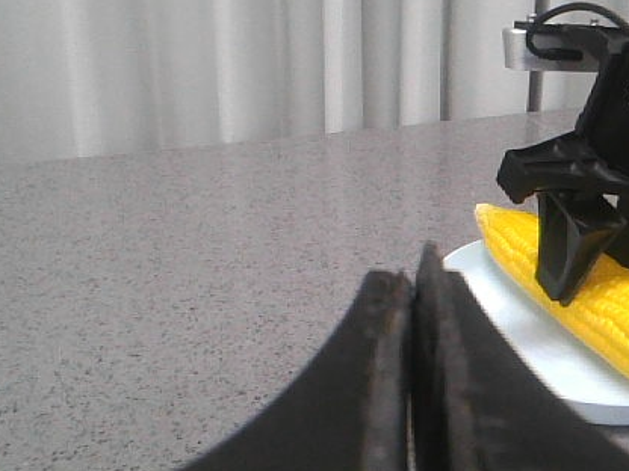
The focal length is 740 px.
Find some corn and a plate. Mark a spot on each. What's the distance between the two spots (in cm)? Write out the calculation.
Corn: at (625, 317), depth ~ 37.3 cm
Plate: at (605, 399), depth ~ 37.3 cm
Offset in the image plane ~ 4.2 cm
Depth offset = 37.3 - 37.3 = 0.0 cm
Straight-line distance = sqrt(offset in the image plane**2 + depth offset**2) = sqrt(4.2**2 + 0.0**2) = 4.2 cm
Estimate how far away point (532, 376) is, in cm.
8.2
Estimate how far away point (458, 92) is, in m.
0.854
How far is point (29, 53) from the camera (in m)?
0.678
